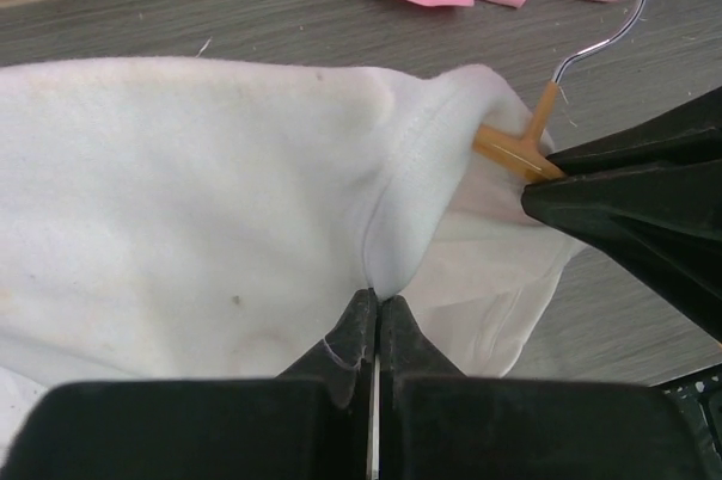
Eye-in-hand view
Q1. If the gripper and the silver hook were listed in the camera's left-to-right order, would the silver hook come first?
A1. No

Q2. If the silver hook were pushed to the left in the image, would it end up nearer the photo's centre?
A2. Yes

